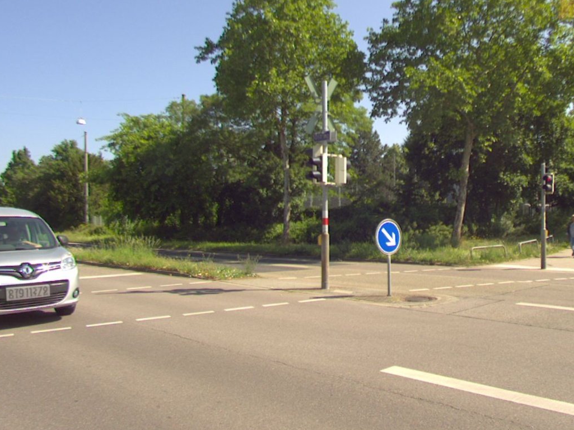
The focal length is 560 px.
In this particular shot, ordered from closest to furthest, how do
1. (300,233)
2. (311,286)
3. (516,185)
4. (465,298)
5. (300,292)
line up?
(465,298)
(300,292)
(311,286)
(516,185)
(300,233)

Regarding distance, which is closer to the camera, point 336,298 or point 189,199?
point 336,298

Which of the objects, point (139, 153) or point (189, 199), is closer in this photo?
point (139, 153)

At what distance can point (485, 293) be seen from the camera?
10482 millimetres

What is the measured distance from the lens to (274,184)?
109 feet

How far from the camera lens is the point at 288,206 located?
29289 mm

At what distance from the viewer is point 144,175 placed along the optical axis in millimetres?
38051

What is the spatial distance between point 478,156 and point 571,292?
2324 centimetres

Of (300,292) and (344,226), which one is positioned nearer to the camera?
(300,292)

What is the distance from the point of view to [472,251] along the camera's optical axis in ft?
66.0

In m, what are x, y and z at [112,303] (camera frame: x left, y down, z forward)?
(3.19, 1.59, 10.90)

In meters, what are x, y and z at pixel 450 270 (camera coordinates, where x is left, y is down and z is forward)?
(-5.02, 1.66, 16.64)

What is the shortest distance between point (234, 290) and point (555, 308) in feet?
21.6

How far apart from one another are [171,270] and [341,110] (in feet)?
57.3

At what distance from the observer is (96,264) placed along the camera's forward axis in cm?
1989

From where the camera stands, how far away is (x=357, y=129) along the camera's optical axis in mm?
37189

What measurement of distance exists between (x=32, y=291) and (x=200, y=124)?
25687 mm

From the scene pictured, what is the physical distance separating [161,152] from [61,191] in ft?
116

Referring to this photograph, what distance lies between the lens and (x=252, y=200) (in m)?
39.0

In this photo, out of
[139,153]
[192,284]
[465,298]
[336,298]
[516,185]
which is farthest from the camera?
[139,153]

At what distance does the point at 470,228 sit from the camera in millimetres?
29173

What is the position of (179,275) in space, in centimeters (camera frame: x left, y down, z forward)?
(275, 155, 1512)

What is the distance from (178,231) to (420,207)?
54.6ft
